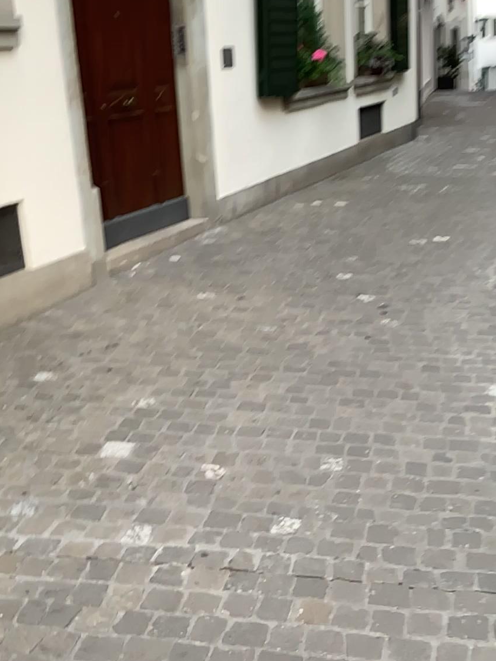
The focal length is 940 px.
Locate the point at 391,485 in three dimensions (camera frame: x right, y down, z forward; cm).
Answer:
(47, 51, 310)

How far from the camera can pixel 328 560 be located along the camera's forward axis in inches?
106

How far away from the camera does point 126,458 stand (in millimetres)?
3364

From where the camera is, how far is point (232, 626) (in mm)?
2427

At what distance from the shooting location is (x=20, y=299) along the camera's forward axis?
192 inches

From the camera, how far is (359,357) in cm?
422

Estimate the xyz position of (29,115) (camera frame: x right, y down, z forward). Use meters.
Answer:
(-1.15, -1.14, 4.98)

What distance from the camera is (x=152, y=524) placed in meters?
2.92

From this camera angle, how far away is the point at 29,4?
16.4ft

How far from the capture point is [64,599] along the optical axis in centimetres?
256

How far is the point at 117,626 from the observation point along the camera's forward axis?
8.01 feet

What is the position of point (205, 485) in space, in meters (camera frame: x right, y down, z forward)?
(-0.14, 0.52, 3.16)
